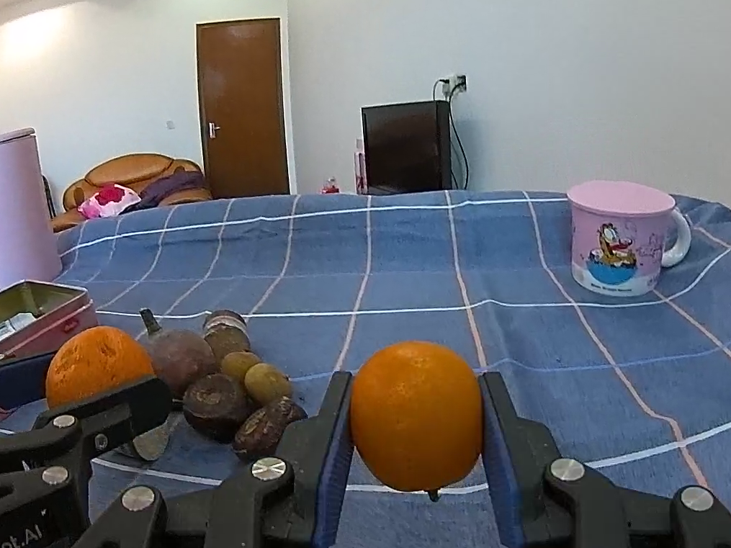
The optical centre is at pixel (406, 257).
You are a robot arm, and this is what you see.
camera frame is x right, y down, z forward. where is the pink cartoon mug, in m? (0.173, -0.037, 0.335)
